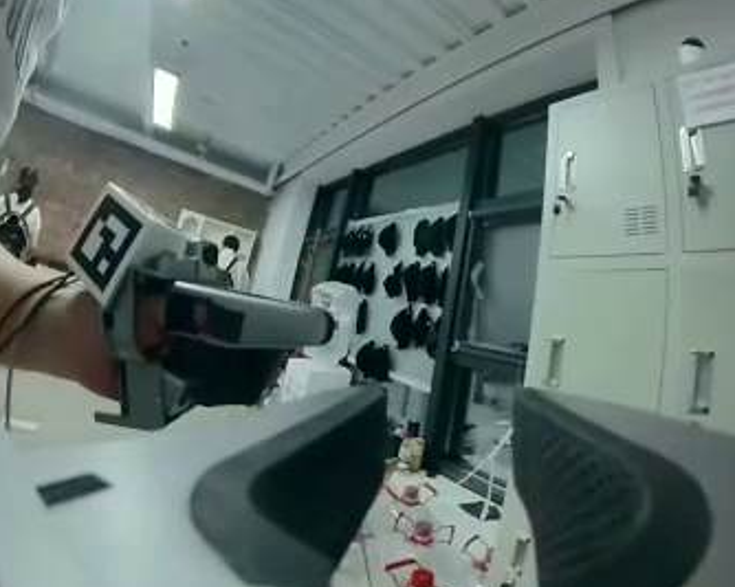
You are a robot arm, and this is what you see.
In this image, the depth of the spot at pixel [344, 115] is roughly 2.89 m.
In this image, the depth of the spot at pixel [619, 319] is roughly 0.53 m.
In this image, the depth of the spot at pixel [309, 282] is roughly 3.77 m.
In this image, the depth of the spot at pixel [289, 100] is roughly 2.80 m.
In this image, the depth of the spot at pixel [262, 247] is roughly 4.64 m.
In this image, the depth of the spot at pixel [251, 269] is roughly 4.68 m.
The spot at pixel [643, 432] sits 0.06 m from the camera.
